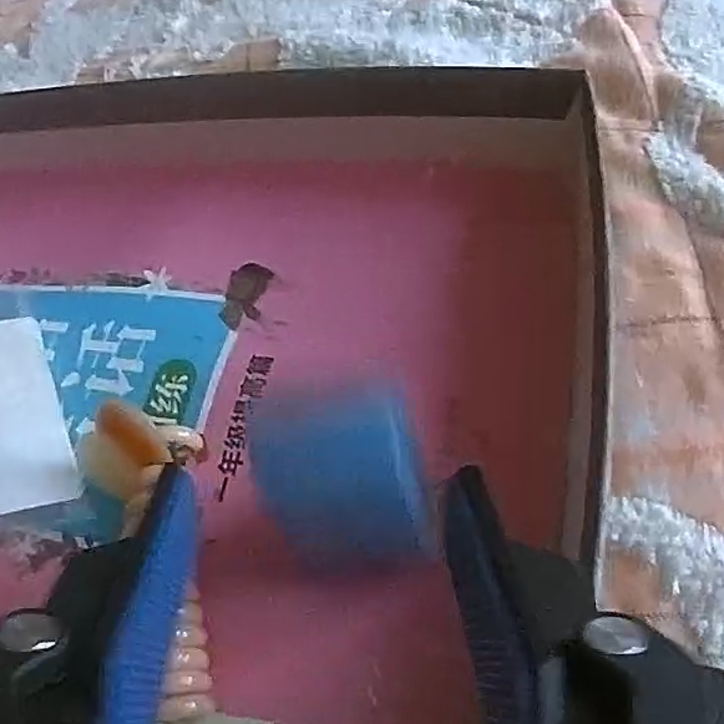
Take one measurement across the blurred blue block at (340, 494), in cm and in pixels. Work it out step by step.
Physical size ~ 4.2 cm
Opposite edges: (323, 388), (353, 568)
Size in the image = sqrt((353 - 323)**2 + (568 - 388)**2) = 182 px
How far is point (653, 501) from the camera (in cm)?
16.1
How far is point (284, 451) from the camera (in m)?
0.162
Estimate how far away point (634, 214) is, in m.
0.216
